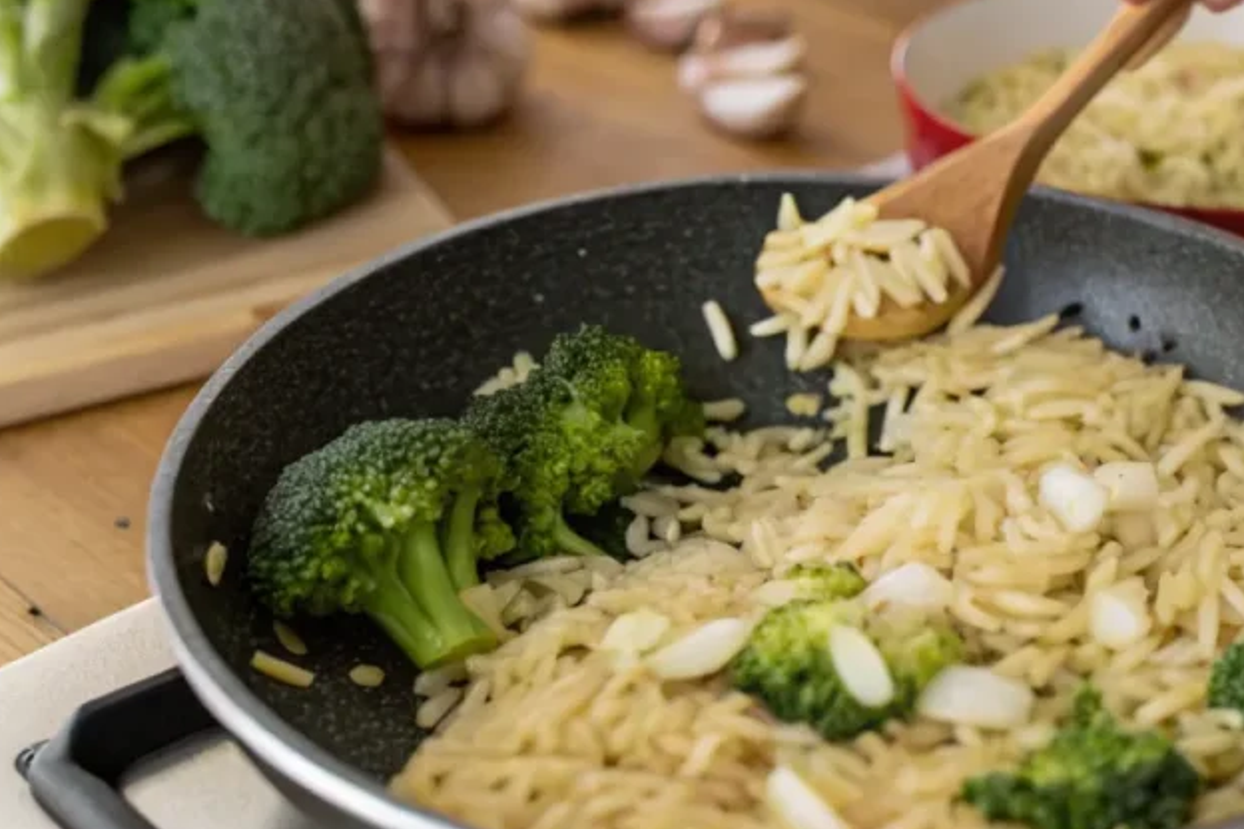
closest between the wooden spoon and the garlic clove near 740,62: wooden spoon
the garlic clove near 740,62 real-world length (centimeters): 3.8
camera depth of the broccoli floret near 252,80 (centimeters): 73.2
